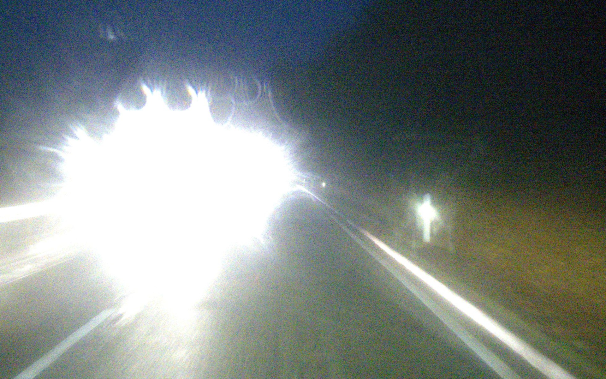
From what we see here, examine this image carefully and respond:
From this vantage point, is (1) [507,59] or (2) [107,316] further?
(1) [507,59]

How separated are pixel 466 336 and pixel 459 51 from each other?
99.2 ft

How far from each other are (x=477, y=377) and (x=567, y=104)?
2191 cm

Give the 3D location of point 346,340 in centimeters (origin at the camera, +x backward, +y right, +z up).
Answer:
(-999, 42, -142)

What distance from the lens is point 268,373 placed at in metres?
8.25

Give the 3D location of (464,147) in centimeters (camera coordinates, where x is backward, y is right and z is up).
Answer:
(-4160, 630, 147)

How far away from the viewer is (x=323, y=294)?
13533 mm

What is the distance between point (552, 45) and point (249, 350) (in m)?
21.6

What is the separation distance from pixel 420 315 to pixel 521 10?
1862cm

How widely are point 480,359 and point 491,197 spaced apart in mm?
14855

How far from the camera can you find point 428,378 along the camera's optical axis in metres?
8.12

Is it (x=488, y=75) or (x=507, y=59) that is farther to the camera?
(x=488, y=75)

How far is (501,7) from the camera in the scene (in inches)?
1177

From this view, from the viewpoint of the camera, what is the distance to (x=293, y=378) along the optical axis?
8.05 metres

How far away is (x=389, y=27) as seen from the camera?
41.3 metres

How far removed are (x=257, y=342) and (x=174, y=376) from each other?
5.94 feet

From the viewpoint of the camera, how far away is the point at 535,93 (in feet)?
99.7

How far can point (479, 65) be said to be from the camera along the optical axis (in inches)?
1544

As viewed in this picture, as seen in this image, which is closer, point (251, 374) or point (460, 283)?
point (251, 374)

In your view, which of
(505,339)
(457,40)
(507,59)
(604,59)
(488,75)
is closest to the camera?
(505,339)

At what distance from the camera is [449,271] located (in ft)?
50.6

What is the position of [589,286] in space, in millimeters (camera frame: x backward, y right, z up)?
(-11583, 3089, -1078)

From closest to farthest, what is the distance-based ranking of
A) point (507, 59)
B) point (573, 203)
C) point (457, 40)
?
point (573, 203) → point (507, 59) → point (457, 40)
